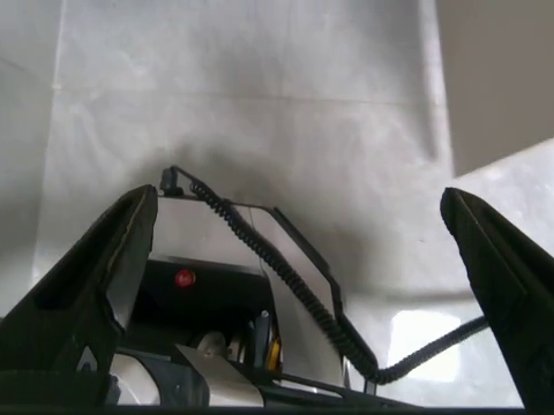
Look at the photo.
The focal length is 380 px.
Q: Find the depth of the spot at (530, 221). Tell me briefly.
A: Looking through the camera, the spot at (530, 221) is about 70.5cm away.
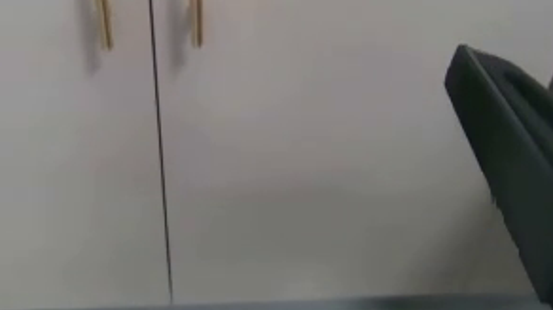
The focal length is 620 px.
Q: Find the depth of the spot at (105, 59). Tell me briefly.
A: Looking through the camera, the spot at (105, 59) is about 56.1cm away.
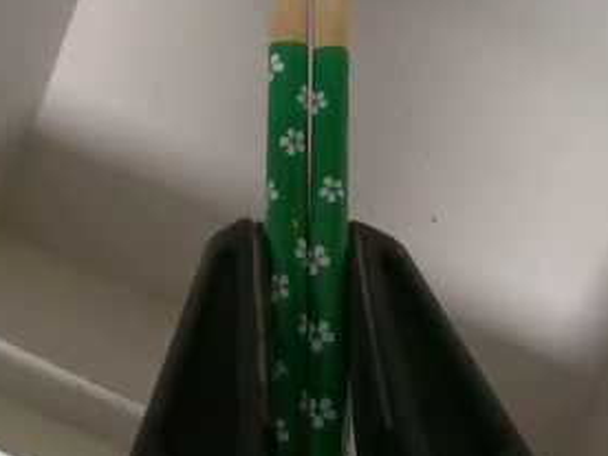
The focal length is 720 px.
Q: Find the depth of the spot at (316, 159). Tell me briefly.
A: Looking through the camera, the spot at (316, 159) is about 14.2cm away.
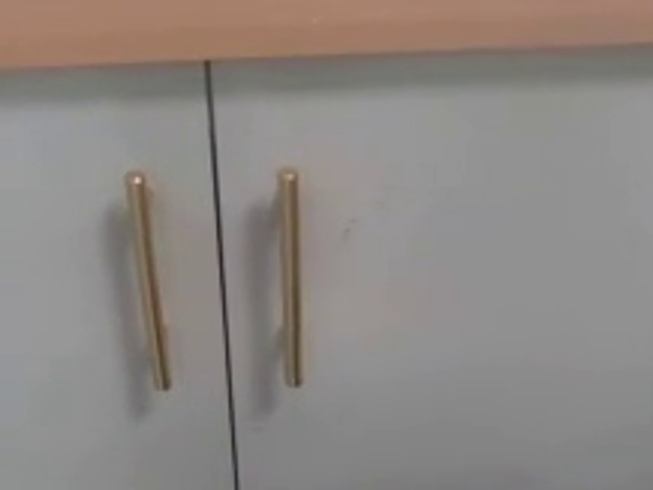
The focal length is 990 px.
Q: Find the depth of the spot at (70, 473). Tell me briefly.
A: Looking through the camera, the spot at (70, 473) is about 65.2cm away.
